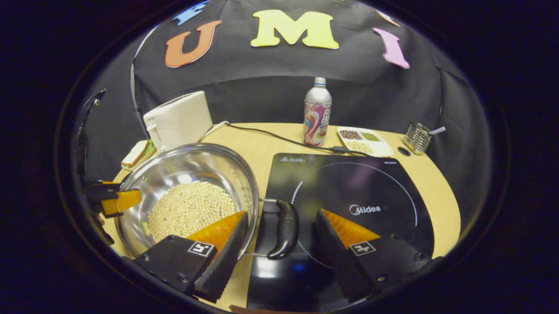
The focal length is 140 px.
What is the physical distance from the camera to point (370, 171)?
0.697ft

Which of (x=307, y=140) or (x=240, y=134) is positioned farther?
(x=240, y=134)

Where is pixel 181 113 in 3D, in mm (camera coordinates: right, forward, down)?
(-273, 290, -146)

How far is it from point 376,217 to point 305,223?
0.322 feet

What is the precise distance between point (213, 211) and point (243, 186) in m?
0.068

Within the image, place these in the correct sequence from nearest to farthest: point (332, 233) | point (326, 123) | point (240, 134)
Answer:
point (332, 233)
point (326, 123)
point (240, 134)

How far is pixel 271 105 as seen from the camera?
21.70 inches

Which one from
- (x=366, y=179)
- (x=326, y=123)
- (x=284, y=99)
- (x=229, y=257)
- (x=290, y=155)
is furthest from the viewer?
(x=284, y=99)

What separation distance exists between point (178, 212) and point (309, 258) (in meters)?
0.209

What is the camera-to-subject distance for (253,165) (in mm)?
300

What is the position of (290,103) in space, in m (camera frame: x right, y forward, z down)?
(0.038, 0.541, -0.272)

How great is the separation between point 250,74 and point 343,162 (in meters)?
0.520

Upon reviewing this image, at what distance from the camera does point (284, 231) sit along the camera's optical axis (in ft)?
0.378

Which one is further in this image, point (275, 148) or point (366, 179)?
point (275, 148)

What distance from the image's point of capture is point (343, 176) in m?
0.207

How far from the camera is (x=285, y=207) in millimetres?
140

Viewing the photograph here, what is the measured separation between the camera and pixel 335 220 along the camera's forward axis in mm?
115

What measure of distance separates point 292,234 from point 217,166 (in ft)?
0.566

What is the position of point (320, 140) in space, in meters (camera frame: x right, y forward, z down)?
(0.101, 0.344, -0.059)

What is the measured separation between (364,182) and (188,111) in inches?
18.49

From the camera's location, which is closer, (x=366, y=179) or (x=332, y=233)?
(x=332, y=233)

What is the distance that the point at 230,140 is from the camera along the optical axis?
39.5cm

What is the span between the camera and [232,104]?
1.795 feet
